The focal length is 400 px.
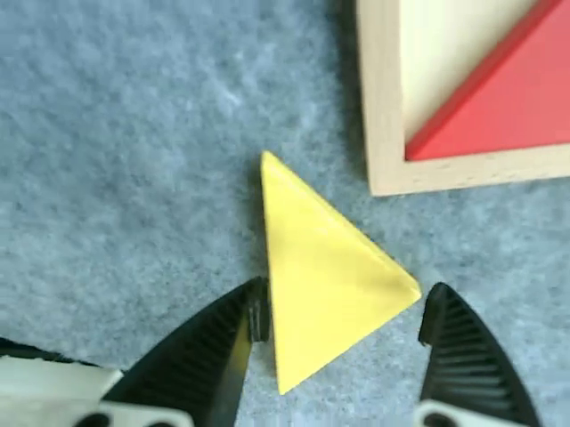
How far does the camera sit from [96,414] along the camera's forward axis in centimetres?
7.4

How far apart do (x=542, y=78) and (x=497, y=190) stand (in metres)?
0.035

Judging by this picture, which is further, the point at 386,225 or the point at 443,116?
the point at 386,225

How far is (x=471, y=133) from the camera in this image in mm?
105

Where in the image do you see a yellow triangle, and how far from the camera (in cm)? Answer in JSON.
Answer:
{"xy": [325, 271], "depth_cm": 11.8}

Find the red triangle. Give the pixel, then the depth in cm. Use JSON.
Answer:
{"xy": [508, 99], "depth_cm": 10.0}

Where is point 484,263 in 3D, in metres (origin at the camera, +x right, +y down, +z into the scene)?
(0.062, 0.016, 0.134)

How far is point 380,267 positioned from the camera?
0.122 m

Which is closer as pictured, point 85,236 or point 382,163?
point 382,163

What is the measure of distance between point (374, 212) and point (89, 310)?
0.353 feet

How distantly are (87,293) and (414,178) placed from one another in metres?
0.118

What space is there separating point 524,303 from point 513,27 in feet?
0.301

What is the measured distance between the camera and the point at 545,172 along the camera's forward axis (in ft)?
0.359

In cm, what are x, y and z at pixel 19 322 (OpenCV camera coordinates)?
(-10.3, 4.1, 15.0)

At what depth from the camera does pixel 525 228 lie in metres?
0.127

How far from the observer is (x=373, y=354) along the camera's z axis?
0.153m

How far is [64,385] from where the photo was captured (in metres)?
0.158

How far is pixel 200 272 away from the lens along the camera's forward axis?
138mm

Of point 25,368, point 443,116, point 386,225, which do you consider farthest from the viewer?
point 25,368
